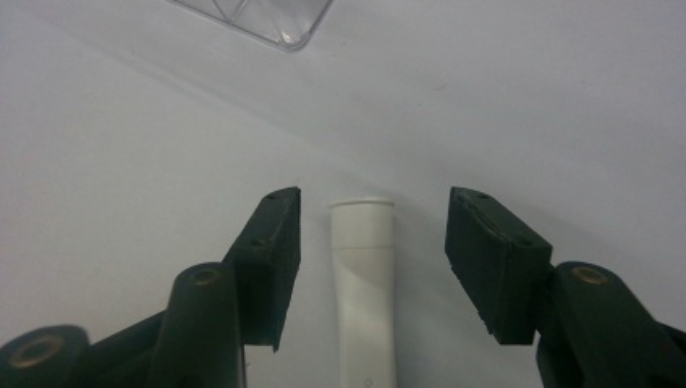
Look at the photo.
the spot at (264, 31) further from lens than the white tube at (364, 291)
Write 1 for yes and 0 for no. 1
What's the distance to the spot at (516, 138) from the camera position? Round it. ~6 in.
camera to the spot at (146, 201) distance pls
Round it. ~7 in.
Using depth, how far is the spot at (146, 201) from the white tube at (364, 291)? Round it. ~5 in.
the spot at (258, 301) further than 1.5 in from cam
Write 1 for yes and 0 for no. 1
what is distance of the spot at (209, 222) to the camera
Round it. ~6 in.
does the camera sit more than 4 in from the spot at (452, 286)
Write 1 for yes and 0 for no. 1
